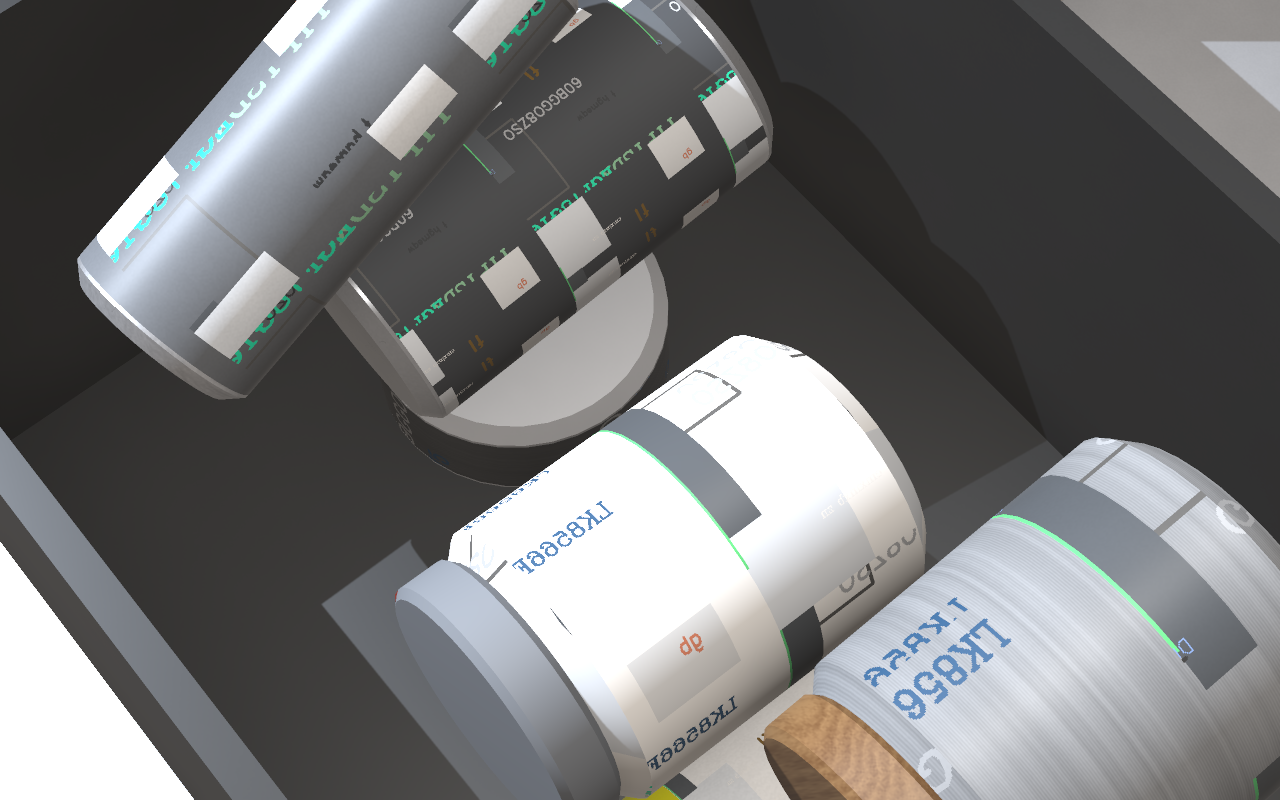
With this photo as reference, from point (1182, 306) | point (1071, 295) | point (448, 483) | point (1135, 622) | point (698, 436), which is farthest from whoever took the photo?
point (448, 483)

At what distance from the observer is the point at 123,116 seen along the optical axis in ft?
2.07

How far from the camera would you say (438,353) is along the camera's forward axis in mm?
619

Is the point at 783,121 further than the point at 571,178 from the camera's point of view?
Yes

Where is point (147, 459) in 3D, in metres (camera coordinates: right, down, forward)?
(-0.143, 0.017, 0.702)

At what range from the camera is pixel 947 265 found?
68.2 centimetres

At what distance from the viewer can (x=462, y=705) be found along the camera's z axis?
0.56 meters

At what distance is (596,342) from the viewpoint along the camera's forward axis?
67.6 cm

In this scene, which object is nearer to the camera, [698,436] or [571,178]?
[698,436]

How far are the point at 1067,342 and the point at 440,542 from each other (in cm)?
18.4

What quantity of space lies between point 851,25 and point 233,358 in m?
0.19

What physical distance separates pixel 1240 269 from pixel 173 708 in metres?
0.26

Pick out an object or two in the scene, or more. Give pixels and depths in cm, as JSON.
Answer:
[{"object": "jar", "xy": [666, 576], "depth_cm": 53.2}]

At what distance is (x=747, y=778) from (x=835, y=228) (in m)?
0.20

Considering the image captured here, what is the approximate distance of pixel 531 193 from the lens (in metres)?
0.62

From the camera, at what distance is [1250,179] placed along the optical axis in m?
0.54

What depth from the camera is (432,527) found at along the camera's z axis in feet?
2.26

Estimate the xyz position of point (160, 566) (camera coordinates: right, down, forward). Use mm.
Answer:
(-136, 47, 686)
